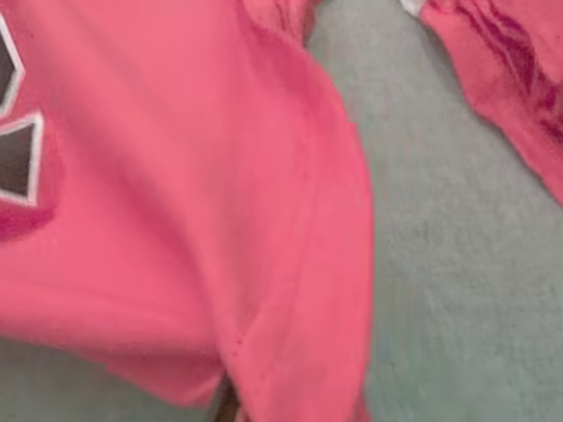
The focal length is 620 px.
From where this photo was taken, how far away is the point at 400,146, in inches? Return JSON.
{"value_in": 8.7}
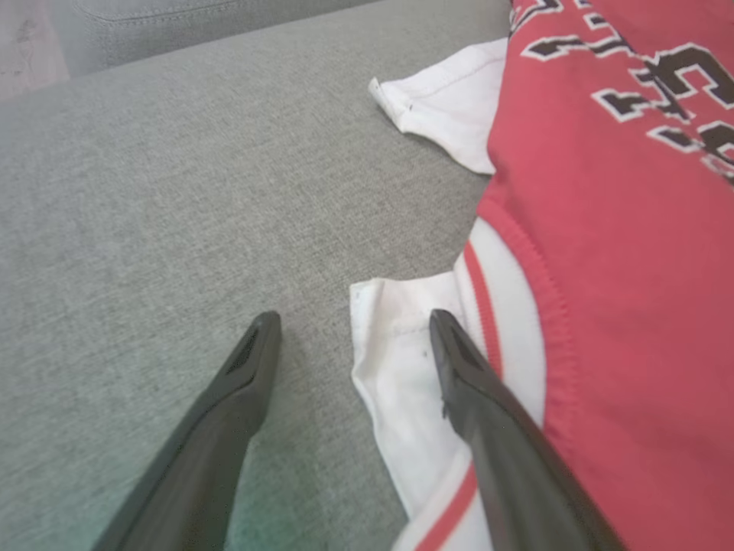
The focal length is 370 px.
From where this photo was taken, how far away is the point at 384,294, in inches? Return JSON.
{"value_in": 4.3}
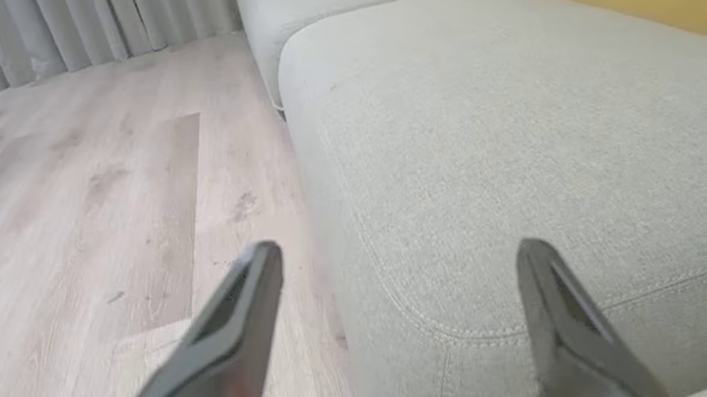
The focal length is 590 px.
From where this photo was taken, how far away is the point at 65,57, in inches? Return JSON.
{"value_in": 122.7}
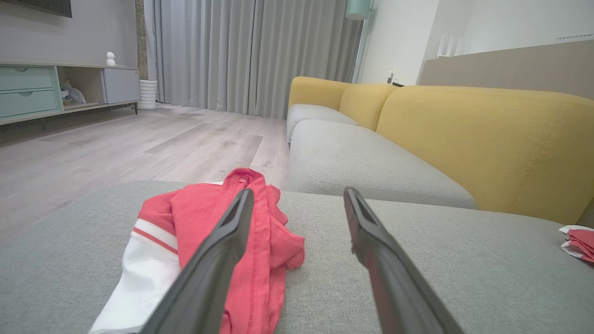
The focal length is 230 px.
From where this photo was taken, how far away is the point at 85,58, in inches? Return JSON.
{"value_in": 81.0}
